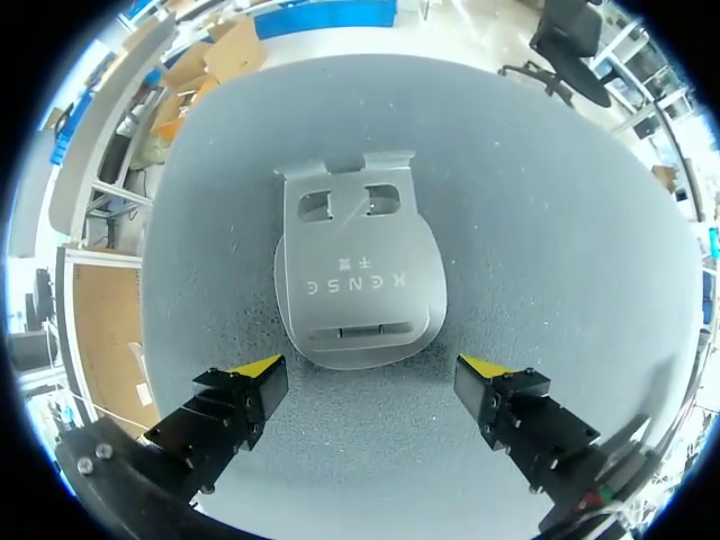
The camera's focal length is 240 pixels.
Is distance camera to the spot at pixel (x=334, y=77) smaller than 300 mm?
[a] No [b] Yes
[b]

distance the grey metal phone stand @ (x=360, y=276) and the spot at pixel (x=388, y=295)
14 mm

Distance between the spot at pixel (x=212, y=385) and the spot at pixel (x=431, y=124) please
[a] 113 mm [b] 172 mm
[b]

